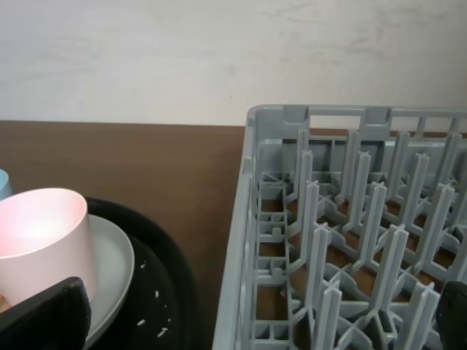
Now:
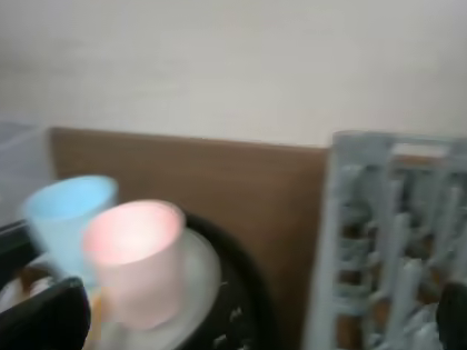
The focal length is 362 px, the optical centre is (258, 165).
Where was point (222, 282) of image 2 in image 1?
[139, 265]
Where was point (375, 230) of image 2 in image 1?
[295, 202]
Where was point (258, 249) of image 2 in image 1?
[179, 230]
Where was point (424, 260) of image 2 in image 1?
[342, 226]
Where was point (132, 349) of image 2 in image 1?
hidden
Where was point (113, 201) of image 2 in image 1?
[5, 193]
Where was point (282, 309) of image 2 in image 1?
[205, 288]
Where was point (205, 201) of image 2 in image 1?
[121, 186]
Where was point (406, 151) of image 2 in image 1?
[323, 124]
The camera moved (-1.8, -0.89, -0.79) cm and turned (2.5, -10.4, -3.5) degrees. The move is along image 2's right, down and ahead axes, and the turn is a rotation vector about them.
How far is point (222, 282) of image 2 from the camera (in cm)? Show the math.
In image 1: (139, 265)
Lens distortion: small
With the camera's turn undone = (139, 265) rotated by (-2.5, 10.4, 3.5) degrees = (201, 272)
Shift in x = 201 - 222 = -21 px
Pixels from centre = 201 - 258 = -57 px
Depth = (focal length * move right - pixels from centre * move ahead) / shift = (362 * (-1.8) - (-57) * (-0.79)) / (-21) = (-651.6 - 45.03) / (-21) = -696.63 / (-21) = 33.2 cm
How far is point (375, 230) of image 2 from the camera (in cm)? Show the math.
In image 1: (295, 202)
Lens distortion: small
With the camera's turn undone = (295, 202) rotated by (-2.5, 10.4, 3.5) degrees = (361, 224)
Shift in x = 361 - 375 = -14 px
Pixels from centre = 361 - 258 = 103 px
Depth = (focal length * move right - pixels from centre * move ahead) / shift = (362 * (-1.8) - 103 * (-0.79)) / (-14) = (-651.6 - (-81.37)) / (-14) = -570.23 / (-14) = 40.7 cm
